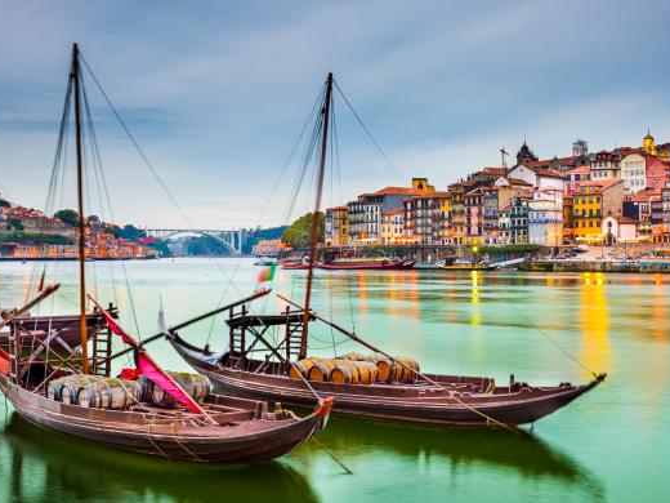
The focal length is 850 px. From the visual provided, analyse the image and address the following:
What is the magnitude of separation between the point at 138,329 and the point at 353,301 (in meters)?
25.2

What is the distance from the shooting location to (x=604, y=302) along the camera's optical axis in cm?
5807

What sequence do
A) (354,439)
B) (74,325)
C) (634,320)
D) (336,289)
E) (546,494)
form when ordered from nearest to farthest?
(546,494) < (354,439) < (74,325) < (634,320) < (336,289)

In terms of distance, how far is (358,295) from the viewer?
2689 inches

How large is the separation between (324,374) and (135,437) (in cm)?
459

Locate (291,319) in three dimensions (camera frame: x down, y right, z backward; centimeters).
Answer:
(173, -109, -2181)

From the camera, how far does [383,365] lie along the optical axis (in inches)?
732

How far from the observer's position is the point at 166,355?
29714mm

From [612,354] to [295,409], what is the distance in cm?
1787

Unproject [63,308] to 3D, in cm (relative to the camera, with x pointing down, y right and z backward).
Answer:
(337, -1587, -5094)

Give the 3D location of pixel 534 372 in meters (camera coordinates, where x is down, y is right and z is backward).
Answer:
(3.96, 6.54, -27.69)

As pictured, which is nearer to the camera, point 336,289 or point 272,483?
point 272,483

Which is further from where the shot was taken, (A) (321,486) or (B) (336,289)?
(B) (336,289)

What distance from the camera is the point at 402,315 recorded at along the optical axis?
49.4 m

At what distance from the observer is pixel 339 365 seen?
59.7 ft

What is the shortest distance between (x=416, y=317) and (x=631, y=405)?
26.1 metres

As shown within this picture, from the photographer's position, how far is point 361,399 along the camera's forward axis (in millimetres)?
17419

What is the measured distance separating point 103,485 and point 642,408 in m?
13.6

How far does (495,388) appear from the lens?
1723 cm

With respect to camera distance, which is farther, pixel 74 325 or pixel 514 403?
pixel 74 325

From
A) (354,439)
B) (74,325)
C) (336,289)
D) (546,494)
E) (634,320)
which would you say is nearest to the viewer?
(546,494)

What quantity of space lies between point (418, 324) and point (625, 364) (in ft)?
51.6

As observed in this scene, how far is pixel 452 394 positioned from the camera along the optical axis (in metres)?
16.9
